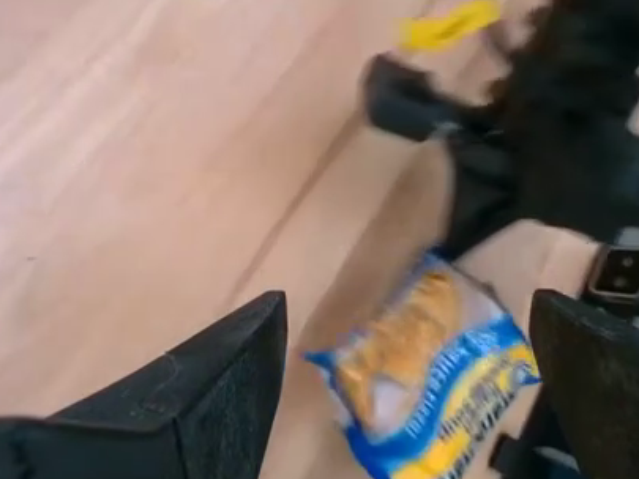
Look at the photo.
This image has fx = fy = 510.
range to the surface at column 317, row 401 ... 293 millimetres
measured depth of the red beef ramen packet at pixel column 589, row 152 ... Can't see any red beef ramen packet
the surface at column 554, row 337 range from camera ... 92 millimetres
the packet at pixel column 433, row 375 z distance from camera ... 271 millimetres
